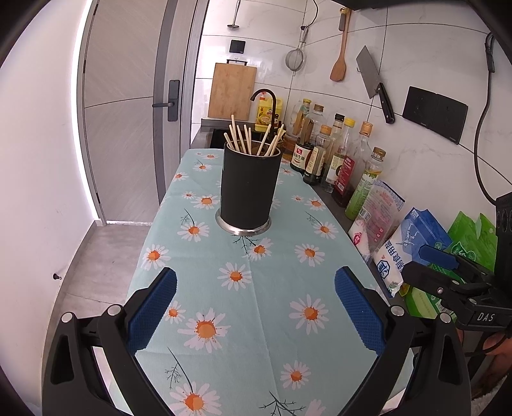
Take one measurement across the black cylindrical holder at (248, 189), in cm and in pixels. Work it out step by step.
Real size ≈ 19.0 cm
Opposite edges: (243, 235), (254, 141)
Size in the image = sqrt((254 - 243)^2 + (235 - 141)^2) = 95 px
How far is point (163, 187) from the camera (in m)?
1.372
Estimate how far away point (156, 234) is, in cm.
34.9
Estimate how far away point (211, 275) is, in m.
0.302
